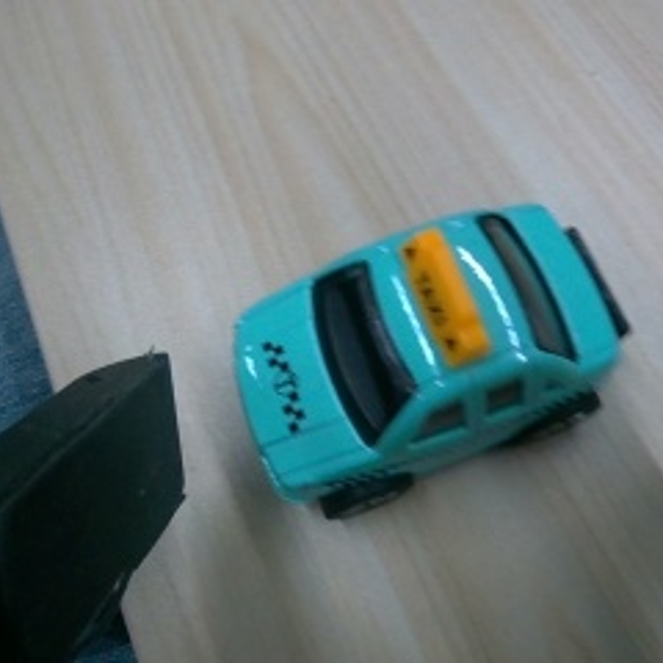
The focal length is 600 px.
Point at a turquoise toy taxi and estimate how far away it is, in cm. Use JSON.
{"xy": [435, 352], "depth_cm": 9.2}
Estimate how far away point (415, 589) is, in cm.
10.6
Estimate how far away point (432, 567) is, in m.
0.107
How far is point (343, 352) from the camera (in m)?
0.096
